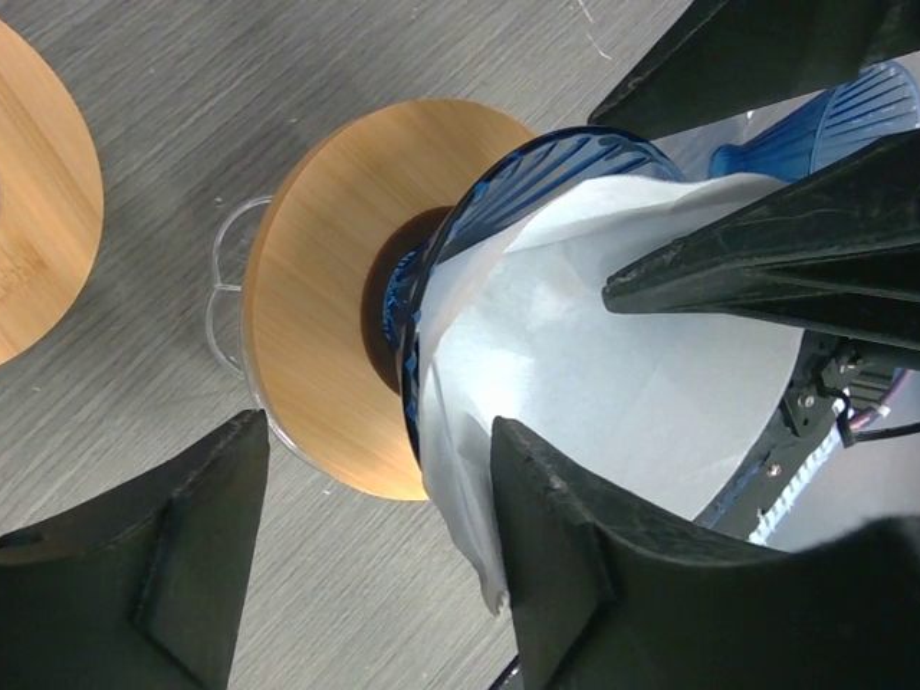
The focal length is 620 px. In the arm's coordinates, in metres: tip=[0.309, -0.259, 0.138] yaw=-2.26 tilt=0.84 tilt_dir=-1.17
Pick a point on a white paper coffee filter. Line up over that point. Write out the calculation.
White paper coffee filter: at (647, 391)
Spot straight below the gripper: (376, 423)
Offset right in the picture ≈ 0.063 m
Offset up in the picture ≈ 0.007 m
Picture right, in the arm's axes = (cos(yaw), sin(yaw)) = (cos(-2.26), sin(-2.26)) = (-0.636, -0.772)
Picture up, in the arm's axes = (-sin(yaw), cos(yaw)) = (0.772, -0.636)
Move = offset right × picture right + offset up × picture up = 0.063 × (-0.636, -0.772) + 0.007 × (0.772, -0.636) = (-0.035, -0.053) m
New position = tip + move = (0.309, -0.259) + (-0.035, -0.053) = (0.274, -0.312) m
Length of the move = √((-0.035)² + (-0.053)²) = 0.064 m
Lined up already (within 0.02 m)? 0.064 ≥ 0.02, so no
